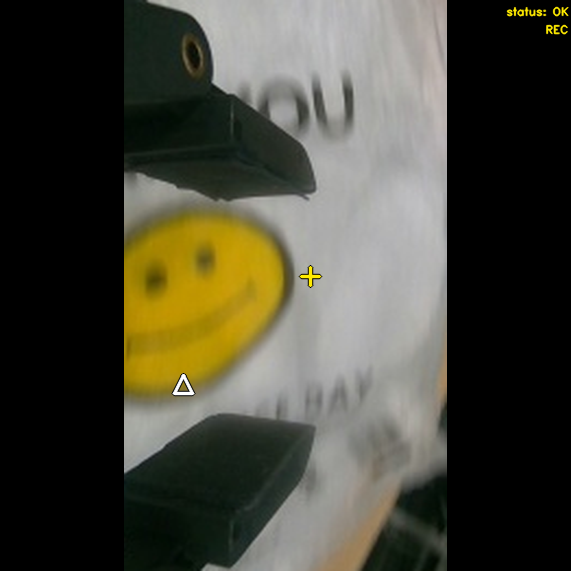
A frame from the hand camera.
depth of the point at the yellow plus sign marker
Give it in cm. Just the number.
27.5
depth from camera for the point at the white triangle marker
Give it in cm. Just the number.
24.1
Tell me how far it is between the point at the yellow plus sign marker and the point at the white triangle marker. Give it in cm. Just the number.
9.2
